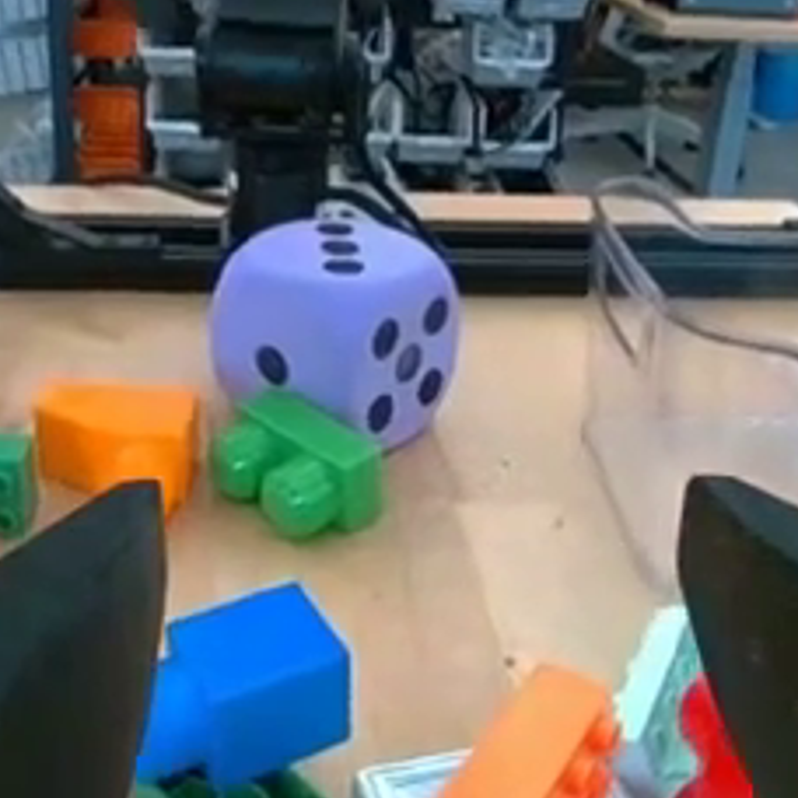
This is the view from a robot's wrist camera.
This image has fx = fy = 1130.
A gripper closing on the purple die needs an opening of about 104 mm.
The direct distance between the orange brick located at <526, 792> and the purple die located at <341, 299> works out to 226 mm.
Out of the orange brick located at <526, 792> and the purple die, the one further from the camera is the purple die.
